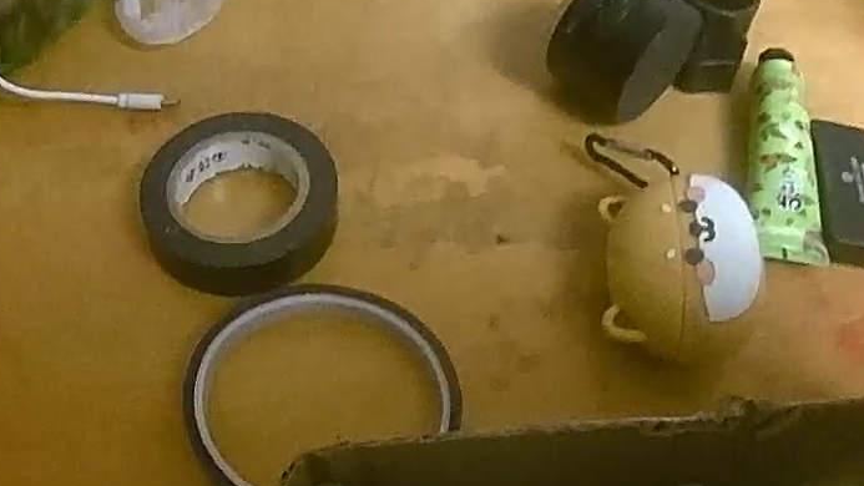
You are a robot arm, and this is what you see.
Operator: Picture a shutter sliding down over the image from the top. Which gets covered first: the tan egg-shaped pouch or the green tube?
Robot: the green tube
Operator: Would a leftward swipe starting at the green tube, as seen by the camera, head toward the black tape roll?
Robot: yes
Operator: From the camera's view, which way should the tan egg-shaped pouch be slid if it is meant to get closer to the black tape roll sideways: left or right?
Robot: left
Operator: Which side should I shove the tan egg-shaped pouch from, right or left, so it slides out of the frame across the more distant side edge?
Robot: right
